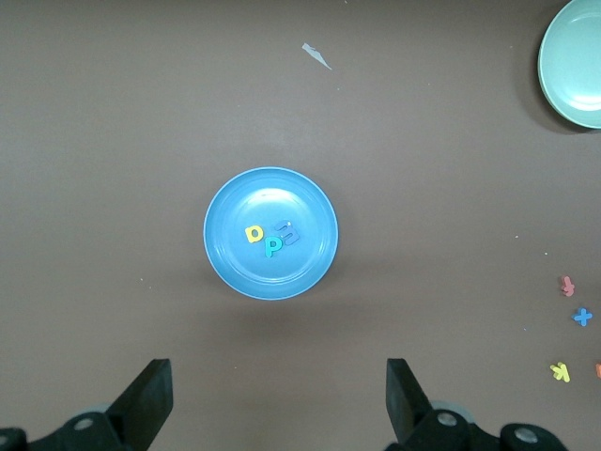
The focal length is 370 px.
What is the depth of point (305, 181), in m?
0.54
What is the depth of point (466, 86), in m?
0.55
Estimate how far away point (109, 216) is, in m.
0.55
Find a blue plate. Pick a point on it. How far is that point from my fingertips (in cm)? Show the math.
Where the fingertips would meet: at (280, 367), depth ≈ 16.4 cm
Blue plate: at (269, 220), depth ≈ 55.3 cm
Forward = object depth - fingertip depth = 55.3 - 16.4 = 38.9 cm
Right of the fingertips ≈ -4.0 cm
Down from the fingertips ≈ -7.6 cm
Straight-line distance = √(forward² + right² + down²) = √(38.9² + (-4.0)² + (-7.6)²) = 39.8 cm
